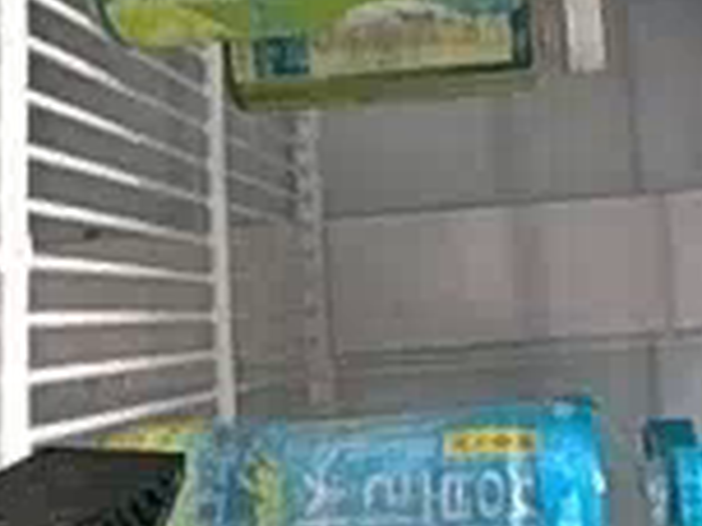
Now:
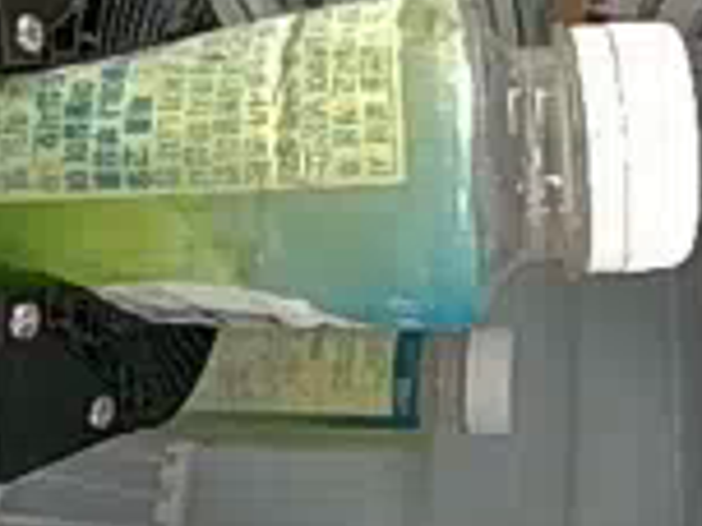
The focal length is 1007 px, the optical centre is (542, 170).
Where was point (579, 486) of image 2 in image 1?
[637, 132]
